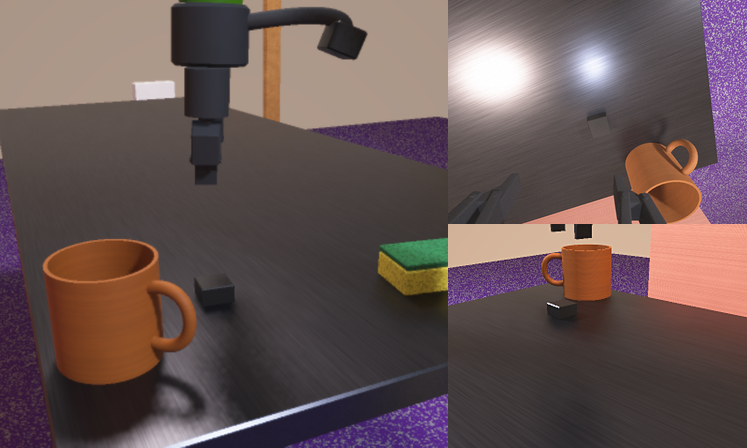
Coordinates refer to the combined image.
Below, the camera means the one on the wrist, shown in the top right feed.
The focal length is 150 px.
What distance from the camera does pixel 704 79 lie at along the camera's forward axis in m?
0.22

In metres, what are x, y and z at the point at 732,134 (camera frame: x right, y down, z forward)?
(1.004, 0.165, 1.126)

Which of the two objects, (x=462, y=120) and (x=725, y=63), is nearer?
(x=462, y=120)

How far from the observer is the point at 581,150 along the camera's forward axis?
263 millimetres

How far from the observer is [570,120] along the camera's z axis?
240 mm

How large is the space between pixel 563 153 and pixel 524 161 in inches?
2.88

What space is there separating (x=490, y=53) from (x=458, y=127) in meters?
0.13

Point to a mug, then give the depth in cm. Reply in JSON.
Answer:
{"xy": [662, 169], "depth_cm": 20.3}

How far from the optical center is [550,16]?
18.6cm

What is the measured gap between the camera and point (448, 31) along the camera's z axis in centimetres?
18.8

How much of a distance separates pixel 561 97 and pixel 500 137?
0.12 meters

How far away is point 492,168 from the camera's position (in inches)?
10.64

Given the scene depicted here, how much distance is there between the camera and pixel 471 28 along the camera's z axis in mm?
188

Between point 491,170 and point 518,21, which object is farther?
point 491,170

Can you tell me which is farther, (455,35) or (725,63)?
(725,63)

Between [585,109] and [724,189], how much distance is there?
173.9cm

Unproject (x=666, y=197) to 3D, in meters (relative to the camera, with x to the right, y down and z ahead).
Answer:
(0.115, 0.141, 0.250)

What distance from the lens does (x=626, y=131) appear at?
0.25 metres
